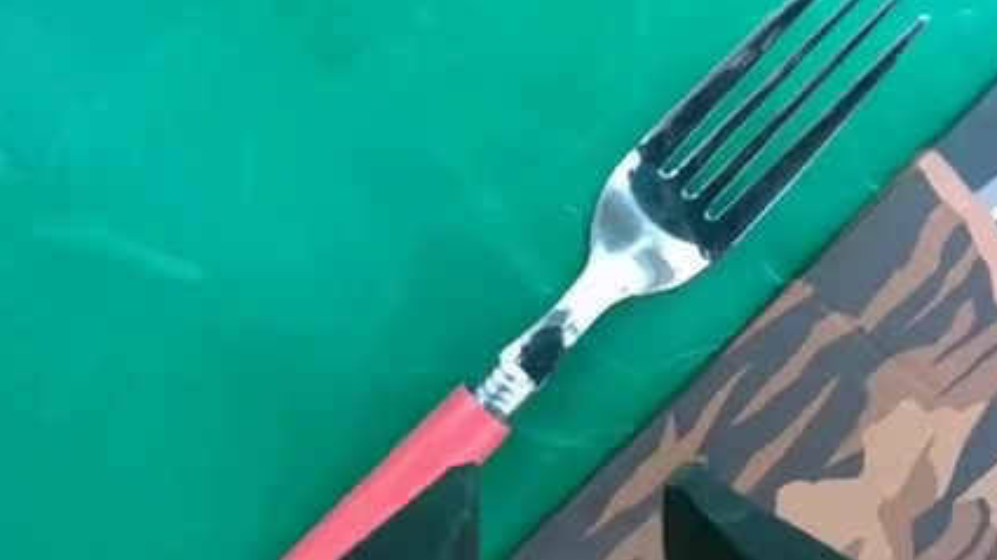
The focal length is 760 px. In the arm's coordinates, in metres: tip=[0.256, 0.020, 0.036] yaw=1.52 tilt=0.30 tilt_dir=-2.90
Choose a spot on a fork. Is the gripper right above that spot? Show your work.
Fork: at (589, 312)
Spot straight below the gripper: (589, 458)
Gap right in the image ≈ 0.001 m
Gap up in the image ≈ 0.029 m
Image right, in the arm's axes = (cos(yaw), sin(yaw)) = (cos(1.52), sin(1.52)) = (0.051, 0.999)
Image up, in the arm's axes = (-sin(yaw), cos(yaw)) = (-0.999, 0.051)
Move = gap right · image right + gap up · image up = 0.001 · (0.051, 0.999) + 0.029 · (-0.999, 0.051) = (-0.029, 0.002) m
New position = tip + move = (0.256, 0.020) + (-0.029, 0.002) = (0.227, 0.022) m
Length of the move = √((-0.029)² + 0.002²) = 0.029 m
Lined up (within 0.02 m)? 0.029 ≥ 0.02, so no
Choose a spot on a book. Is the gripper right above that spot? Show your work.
Book: at (944, 383)
Spot straight below the gripper: (589, 458)
Gap right in the image ≈ 0.065 m
Gap up in the image ≈ 0.015 m
Image right, in the arm's axes = (cos(yaw), sin(yaw)) = (cos(1.52), sin(1.52)) = (0.051, 0.999)
Image up, in the arm's axes = (-sin(yaw), cos(yaw)) = (-0.999, 0.051)
Move = gap right · image right + gap up · image up = 0.065 · (0.051, 0.999) + 0.015 · (-0.999, 0.051) = (-0.012, 0.066) m
New position = tip + move = (0.256, 0.020) + (-0.012, 0.066) = (0.244, 0.086) m
Length of the move = √((-0.012)² + 0.066²) = 0.067 m
Lined up (within 0.02 m)? 0.067 ≥ 0.02, so no
